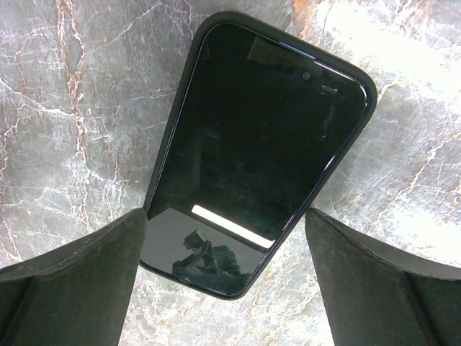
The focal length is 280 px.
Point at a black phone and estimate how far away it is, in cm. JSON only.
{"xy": [269, 111], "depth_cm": 11.9}
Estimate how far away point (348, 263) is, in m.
0.096
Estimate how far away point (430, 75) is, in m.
0.110
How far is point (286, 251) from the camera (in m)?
0.167
